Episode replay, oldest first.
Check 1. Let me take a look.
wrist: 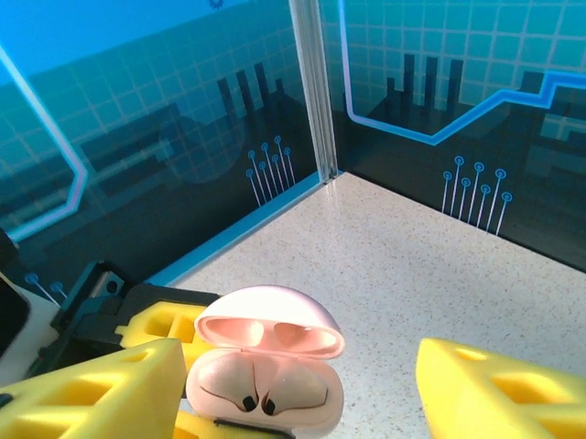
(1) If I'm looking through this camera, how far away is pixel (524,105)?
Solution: around 510 mm
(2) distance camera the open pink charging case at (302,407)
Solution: around 103 mm
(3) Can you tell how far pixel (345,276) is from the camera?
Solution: around 644 mm
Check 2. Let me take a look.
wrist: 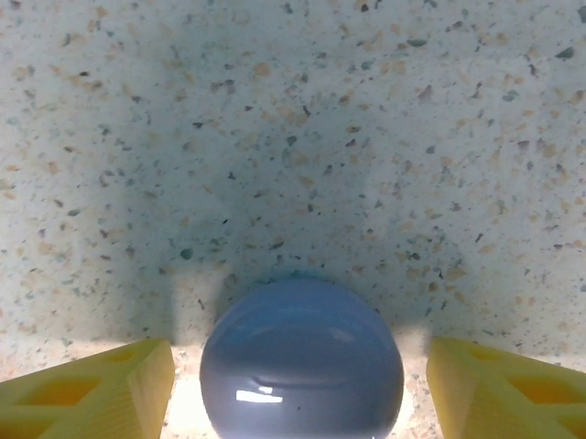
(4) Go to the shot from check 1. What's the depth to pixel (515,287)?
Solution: around 564 mm
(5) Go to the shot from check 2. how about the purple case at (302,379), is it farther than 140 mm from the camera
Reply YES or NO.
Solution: NO
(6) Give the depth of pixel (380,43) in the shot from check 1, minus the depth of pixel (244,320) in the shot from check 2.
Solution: 560 mm
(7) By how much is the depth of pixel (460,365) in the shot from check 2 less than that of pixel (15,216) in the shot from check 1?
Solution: 472 mm
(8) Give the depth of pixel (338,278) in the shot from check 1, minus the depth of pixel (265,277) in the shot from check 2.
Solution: 548 mm
